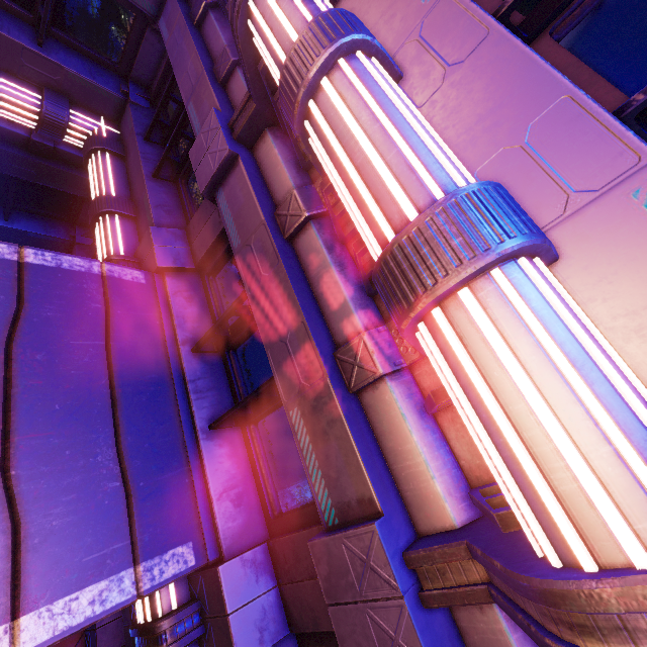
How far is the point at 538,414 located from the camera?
4.29 ft

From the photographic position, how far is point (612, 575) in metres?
1.12

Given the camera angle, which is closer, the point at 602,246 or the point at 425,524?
the point at 602,246

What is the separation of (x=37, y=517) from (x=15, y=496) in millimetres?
257

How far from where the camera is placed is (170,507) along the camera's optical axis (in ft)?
11.7

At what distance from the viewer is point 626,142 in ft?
5.30

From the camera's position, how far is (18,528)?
2.73 m

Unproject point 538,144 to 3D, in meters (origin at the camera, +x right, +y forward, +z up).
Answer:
(1.24, 1.87, 1.04)

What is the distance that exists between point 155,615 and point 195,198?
6235 millimetres

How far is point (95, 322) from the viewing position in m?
4.08

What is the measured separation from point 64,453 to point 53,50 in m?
7.77

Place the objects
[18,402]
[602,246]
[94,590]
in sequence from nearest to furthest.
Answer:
[602,246] → [94,590] → [18,402]

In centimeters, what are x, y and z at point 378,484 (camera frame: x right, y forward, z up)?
(42, 248, -124)

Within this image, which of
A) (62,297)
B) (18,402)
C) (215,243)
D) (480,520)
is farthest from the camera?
(215,243)

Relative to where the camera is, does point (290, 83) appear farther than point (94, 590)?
No

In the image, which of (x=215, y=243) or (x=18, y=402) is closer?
(x=18, y=402)

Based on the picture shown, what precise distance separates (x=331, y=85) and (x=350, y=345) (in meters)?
1.96

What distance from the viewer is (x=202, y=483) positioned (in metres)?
3.96

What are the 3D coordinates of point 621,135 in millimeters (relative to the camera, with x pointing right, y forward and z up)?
(1501, 1631, 945)

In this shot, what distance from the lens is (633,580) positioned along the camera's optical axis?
3.50ft

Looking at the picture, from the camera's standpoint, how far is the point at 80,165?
825 cm

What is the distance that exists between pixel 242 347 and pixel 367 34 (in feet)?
12.6

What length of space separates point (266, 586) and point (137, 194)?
6.76 metres
